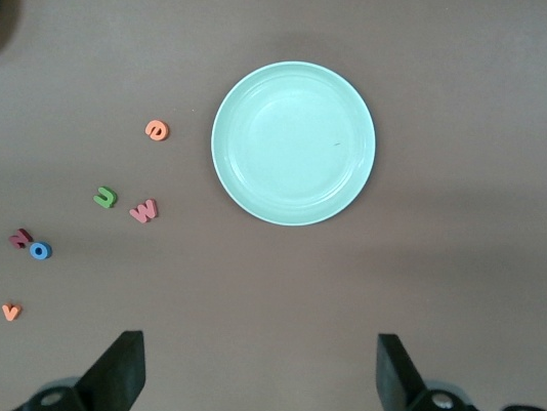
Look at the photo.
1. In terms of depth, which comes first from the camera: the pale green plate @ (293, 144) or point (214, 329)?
the pale green plate @ (293, 144)
